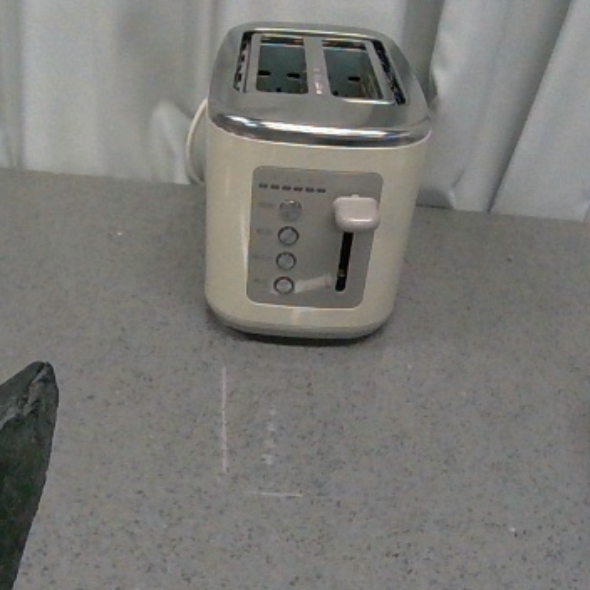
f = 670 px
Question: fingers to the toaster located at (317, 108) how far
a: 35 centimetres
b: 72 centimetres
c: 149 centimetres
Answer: a

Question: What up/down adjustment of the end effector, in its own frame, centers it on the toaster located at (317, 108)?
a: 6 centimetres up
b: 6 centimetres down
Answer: b

